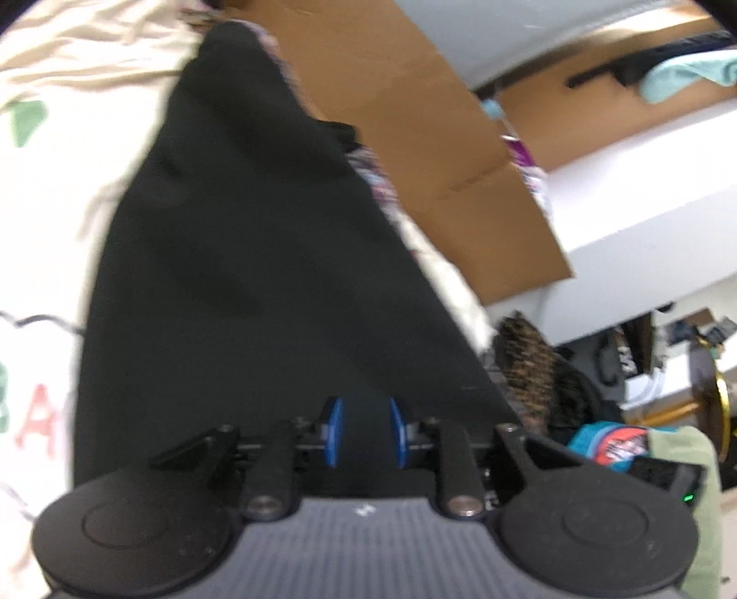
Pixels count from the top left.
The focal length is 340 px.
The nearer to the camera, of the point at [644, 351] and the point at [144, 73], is the point at [144, 73].
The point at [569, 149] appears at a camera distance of 651 mm.
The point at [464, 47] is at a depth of 391 mm.
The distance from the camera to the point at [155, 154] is 192 mm.
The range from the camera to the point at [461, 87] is 400 mm.
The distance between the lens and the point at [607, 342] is 837 mm.
